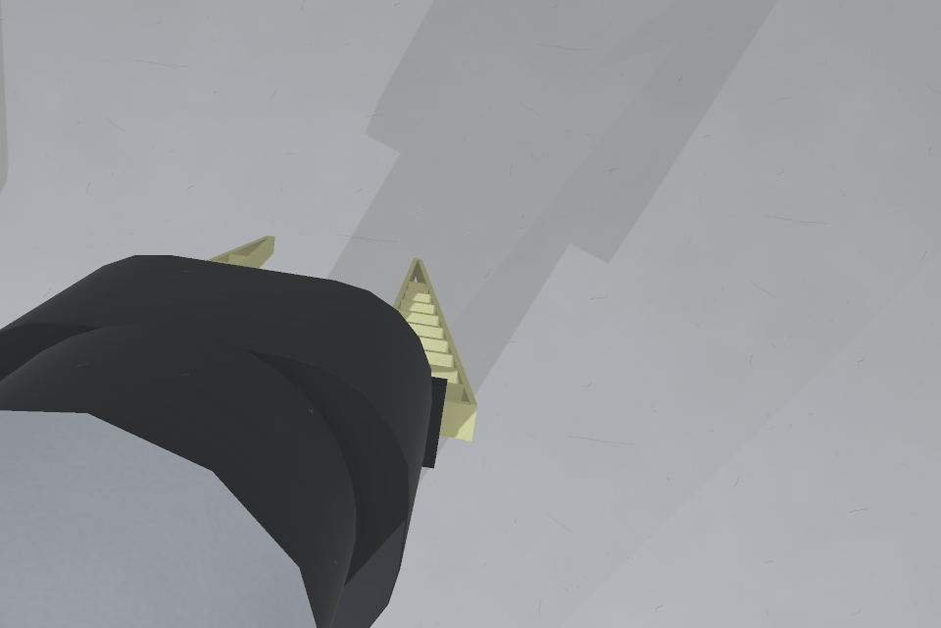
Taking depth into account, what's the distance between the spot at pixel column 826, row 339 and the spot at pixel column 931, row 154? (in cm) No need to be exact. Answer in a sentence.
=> The spot at pixel column 826, row 339 and the spot at pixel column 931, row 154 sit about 13 cm from each other.
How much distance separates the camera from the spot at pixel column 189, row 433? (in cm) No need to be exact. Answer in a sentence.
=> The depth of the spot at pixel column 189, row 433 is 13 cm.
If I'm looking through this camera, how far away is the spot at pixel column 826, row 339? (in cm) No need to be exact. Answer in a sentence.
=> The spot at pixel column 826, row 339 lies at roughly 52 cm from the camera.
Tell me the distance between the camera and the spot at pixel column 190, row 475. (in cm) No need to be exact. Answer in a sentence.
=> From where the picture was taken, the spot at pixel column 190, row 475 is about 12 cm away.
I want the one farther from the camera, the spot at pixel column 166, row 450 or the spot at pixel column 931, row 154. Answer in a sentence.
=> Checking the spot at pixel column 166, row 450 against the spot at pixel column 931, row 154, the farther from the camera turns out to be the spot at pixel column 931, row 154.
